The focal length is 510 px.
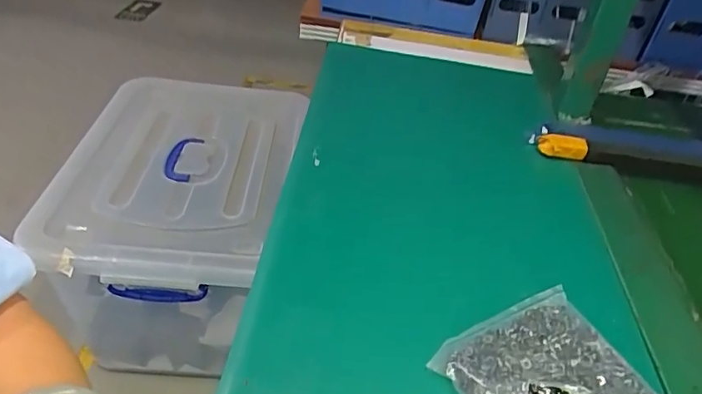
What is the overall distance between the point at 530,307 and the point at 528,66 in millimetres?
523

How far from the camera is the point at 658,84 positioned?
857 mm

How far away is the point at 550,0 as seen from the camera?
821 millimetres

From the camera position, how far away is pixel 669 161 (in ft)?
1.88

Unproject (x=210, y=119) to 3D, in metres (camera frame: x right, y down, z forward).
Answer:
(-0.332, -0.184, 1.206)

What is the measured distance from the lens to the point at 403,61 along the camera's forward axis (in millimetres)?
755

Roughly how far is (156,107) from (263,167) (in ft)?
1.03

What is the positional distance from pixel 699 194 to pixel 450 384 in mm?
483

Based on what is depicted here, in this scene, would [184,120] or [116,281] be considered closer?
[116,281]

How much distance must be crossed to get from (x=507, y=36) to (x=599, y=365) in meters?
0.66

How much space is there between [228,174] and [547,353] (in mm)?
975

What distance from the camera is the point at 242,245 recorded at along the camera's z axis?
2.983ft

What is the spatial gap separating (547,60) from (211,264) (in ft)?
2.13

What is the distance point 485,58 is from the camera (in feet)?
2.56

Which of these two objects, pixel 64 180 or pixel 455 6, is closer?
pixel 455 6

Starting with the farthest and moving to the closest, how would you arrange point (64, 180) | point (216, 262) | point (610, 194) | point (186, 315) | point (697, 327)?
point (186, 315)
point (64, 180)
point (216, 262)
point (610, 194)
point (697, 327)

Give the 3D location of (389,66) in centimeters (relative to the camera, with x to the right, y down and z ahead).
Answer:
(5.6, -19.4, 75.8)

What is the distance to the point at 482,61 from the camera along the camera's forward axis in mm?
775

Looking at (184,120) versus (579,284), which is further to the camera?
(184,120)

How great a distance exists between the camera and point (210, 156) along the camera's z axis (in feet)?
3.63

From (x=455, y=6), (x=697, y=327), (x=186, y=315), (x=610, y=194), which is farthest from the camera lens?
(x=186, y=315)

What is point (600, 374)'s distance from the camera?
0.34 meters

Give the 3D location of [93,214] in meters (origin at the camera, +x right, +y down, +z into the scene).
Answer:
(-0.472, 0.033, 0.937)
